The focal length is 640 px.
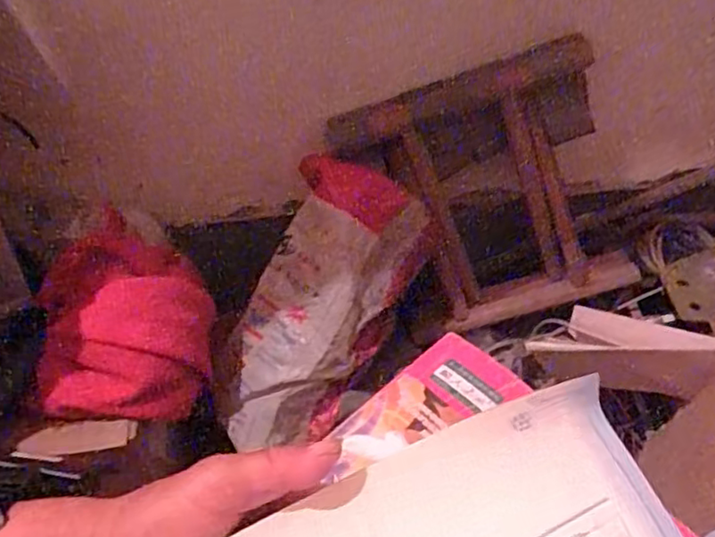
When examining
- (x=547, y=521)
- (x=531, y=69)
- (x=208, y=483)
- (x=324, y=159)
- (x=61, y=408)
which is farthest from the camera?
(x=324, y=159)

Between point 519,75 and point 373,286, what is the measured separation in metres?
0.264

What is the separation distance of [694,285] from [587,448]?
497mm

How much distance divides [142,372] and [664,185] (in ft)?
2.156

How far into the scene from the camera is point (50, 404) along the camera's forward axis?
0.571 m

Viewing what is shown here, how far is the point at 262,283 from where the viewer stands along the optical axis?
0.692 metres

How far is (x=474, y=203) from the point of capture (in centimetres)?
74.0

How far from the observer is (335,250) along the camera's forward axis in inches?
26.69

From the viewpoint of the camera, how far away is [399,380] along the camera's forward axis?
40.2 centimetres

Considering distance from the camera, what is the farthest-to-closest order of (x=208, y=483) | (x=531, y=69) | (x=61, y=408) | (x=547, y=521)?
(x=531, y=69) → (x=61, y=408) → (x=547, y=521) → (x=208, y=483)

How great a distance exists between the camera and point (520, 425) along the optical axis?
0.330 meters

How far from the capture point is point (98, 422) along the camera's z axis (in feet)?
1.924

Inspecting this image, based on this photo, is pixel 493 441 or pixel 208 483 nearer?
pixel 208 483

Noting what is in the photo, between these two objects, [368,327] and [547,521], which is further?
[368,327]

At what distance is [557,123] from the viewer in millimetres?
688

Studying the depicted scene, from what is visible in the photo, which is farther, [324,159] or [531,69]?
[324,159]

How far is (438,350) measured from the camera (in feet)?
1.365

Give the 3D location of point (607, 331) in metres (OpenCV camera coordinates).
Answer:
(0.266, 0.067, 0.677)

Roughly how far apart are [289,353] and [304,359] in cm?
1.8

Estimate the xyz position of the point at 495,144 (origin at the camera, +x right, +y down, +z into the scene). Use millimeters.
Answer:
(152, -137, 702)

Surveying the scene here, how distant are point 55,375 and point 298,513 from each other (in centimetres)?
37.4

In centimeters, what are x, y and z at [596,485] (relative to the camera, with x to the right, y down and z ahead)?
(12.2, 11.1, 32.4)

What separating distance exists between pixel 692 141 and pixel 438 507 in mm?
651
